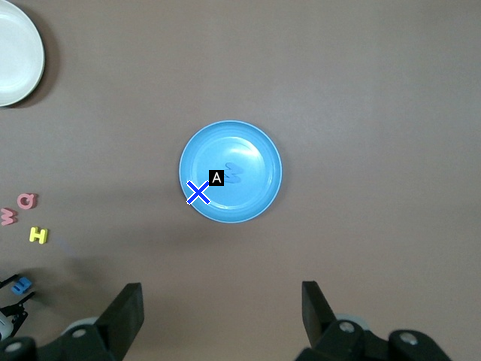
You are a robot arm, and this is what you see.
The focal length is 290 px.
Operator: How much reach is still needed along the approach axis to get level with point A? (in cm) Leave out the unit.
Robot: 41.5
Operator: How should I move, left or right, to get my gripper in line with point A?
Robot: left
